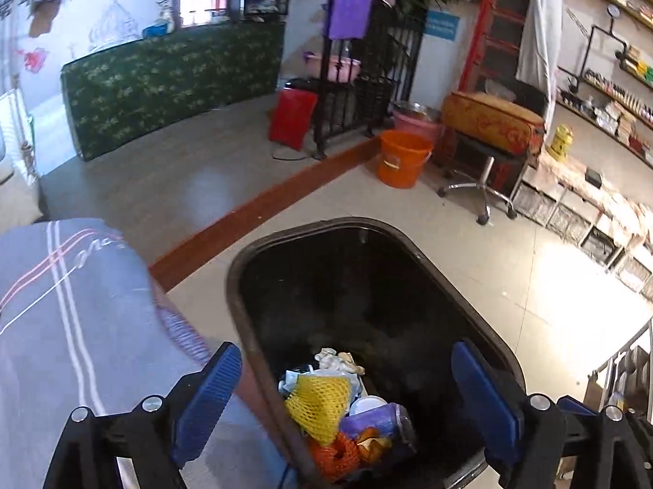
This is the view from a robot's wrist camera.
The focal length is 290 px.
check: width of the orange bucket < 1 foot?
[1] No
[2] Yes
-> 2
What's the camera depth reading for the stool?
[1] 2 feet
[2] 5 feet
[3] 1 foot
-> 2
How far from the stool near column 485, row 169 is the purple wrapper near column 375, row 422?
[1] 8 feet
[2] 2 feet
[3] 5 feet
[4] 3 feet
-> 3
